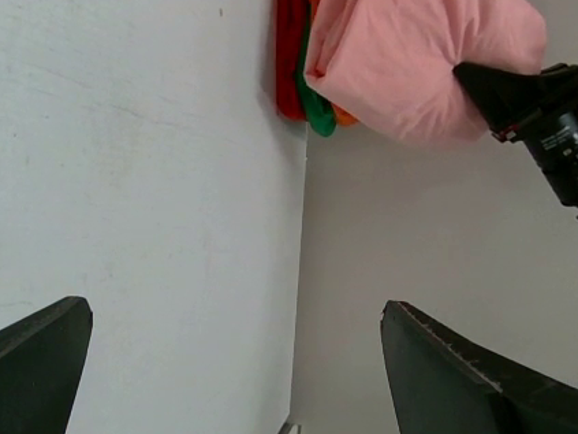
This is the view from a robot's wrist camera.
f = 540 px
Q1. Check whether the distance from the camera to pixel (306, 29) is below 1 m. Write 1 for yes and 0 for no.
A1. 1

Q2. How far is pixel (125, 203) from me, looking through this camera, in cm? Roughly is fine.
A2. Pixel (125, 203) sits about 29 cm away.

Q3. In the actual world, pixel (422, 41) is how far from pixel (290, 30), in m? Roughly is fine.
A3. About 0.14 m apart.

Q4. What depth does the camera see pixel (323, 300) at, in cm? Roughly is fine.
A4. I'd estimate 85 cm.

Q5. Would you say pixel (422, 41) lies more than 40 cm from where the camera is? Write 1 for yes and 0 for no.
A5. 1

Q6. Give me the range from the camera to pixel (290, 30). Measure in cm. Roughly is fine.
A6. 59 cm, roughly.

